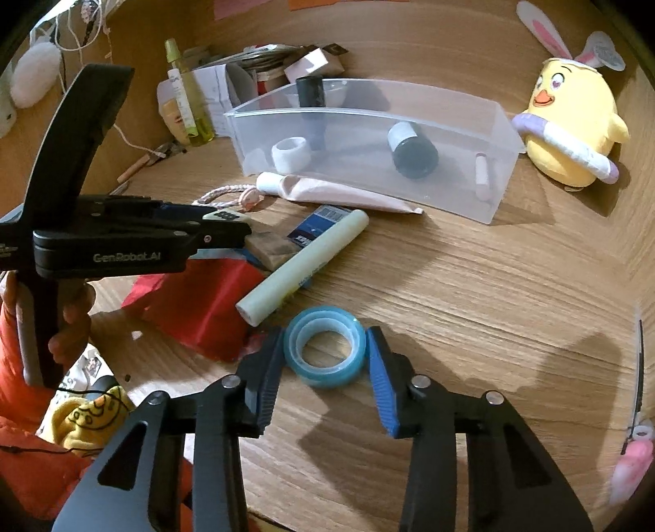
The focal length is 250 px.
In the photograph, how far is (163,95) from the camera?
0.328 metres

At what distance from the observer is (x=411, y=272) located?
0.154m

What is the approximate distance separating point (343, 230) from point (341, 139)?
0.080 metres

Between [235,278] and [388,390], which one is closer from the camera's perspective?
[388,390]

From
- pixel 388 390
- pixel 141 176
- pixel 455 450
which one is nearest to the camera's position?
pixel 455 450

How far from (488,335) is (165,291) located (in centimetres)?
20.3

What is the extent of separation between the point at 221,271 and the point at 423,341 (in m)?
0.119

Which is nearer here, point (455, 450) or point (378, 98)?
point (455, 450)

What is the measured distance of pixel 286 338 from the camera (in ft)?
0.382

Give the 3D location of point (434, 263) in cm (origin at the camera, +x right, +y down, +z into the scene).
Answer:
(7.3, -0.5, 15.6)

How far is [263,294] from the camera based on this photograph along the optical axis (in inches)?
4.92

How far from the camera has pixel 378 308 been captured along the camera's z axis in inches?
5.55

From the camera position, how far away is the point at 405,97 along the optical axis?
0.802 ft

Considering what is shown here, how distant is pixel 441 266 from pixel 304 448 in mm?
134

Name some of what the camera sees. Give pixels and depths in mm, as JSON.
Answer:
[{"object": "blue tape roll", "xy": [326, 351], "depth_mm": 129}]

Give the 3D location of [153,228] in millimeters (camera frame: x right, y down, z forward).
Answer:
(-81, -21, 100)

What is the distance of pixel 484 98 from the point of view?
0.264m

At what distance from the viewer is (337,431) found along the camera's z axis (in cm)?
10.1
